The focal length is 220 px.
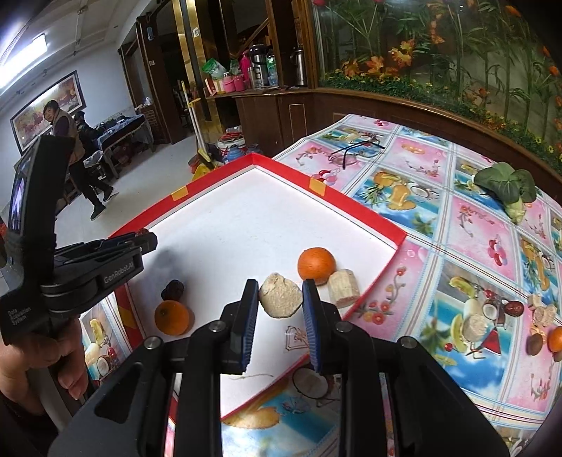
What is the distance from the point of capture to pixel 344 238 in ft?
0.736

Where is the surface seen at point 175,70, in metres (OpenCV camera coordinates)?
(-1.781, -2.782, 2.640)

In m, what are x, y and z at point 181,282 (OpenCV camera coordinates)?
(-0.102, 0.053, 0.207)

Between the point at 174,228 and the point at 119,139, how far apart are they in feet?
11.430

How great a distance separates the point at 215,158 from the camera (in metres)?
1.964

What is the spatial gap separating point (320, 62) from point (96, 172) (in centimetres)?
341.3

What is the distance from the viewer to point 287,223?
25.0 cm

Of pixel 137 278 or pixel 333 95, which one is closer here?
pixel 137 278

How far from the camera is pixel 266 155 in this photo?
1.601 metres

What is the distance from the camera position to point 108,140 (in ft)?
7.458

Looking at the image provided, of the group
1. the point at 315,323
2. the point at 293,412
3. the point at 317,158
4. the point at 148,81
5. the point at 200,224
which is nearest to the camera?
the point at 315,323

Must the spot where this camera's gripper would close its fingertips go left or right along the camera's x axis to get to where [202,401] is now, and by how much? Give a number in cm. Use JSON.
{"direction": "left", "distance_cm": 2.1}

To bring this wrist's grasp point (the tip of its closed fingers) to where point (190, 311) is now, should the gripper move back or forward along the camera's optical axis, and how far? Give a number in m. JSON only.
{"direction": "forward", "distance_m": 0.054}

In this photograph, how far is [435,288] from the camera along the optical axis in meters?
0.170

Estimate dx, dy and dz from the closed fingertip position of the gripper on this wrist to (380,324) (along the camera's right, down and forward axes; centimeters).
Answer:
(8.8, 4.3, 3.1)

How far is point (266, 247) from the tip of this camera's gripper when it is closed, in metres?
0.101

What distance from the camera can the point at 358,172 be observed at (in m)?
0.331

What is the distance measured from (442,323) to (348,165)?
0.286 metres

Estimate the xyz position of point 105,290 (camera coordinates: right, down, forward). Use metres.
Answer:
(-0.097, 0.033, 0.090)

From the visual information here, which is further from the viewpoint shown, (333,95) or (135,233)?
(333,95)

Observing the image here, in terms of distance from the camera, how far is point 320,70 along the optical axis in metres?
1.083

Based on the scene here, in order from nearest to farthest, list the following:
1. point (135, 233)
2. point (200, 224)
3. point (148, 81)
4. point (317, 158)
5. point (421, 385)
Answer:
point (421, 385), point (135, 233), point (200, 224), point (317, 158), point (148, 81)

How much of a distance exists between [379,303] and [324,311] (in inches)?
4.60

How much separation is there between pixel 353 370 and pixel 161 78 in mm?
3904

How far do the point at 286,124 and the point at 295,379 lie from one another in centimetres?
146.4

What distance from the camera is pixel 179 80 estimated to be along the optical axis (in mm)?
2741
